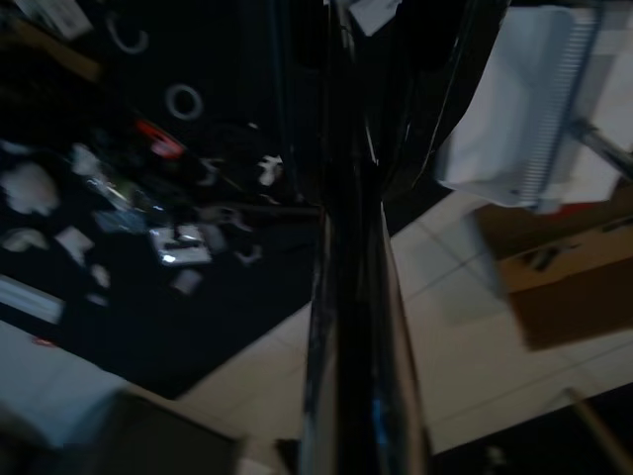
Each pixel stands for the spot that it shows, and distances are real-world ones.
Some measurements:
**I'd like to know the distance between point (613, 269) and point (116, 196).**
approx. 39.2 inches

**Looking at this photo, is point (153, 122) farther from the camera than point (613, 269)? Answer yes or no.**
no

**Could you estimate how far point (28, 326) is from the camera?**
approx. 40.2 inches

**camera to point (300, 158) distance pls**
approx. 3.0 inches

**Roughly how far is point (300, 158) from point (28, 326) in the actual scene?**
approx. 48.7 inches

